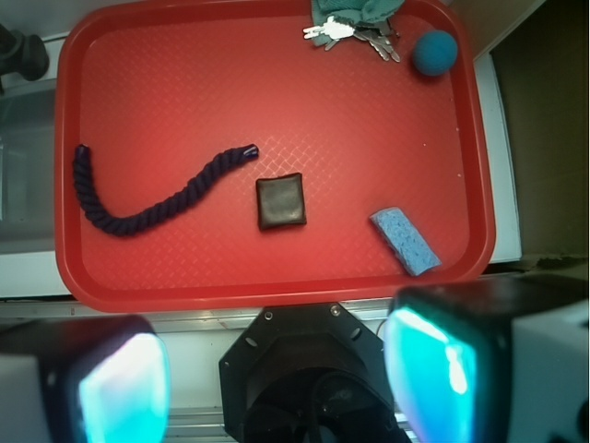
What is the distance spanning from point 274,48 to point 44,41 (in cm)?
25.6

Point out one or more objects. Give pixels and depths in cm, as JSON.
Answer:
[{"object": "blue sponge", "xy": [405, 241], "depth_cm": 28.0}]

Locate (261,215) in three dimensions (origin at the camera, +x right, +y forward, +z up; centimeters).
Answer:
(-1.7, 27.9, 1.0)

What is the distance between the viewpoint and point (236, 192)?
292 mm

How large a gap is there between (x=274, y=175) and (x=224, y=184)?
0.159 feet

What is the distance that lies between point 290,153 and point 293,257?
0.100 m

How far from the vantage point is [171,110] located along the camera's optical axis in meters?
0.296

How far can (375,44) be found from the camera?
0.983 feet

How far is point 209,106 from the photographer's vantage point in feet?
0.972

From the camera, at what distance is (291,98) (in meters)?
0.298

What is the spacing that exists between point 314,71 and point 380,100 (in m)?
0.072

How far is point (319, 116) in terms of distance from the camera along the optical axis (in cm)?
29.8

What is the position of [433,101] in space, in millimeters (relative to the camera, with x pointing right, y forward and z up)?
(157, 302, 126)

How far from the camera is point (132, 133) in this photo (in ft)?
0.964

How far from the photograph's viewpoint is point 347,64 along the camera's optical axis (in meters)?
0.301
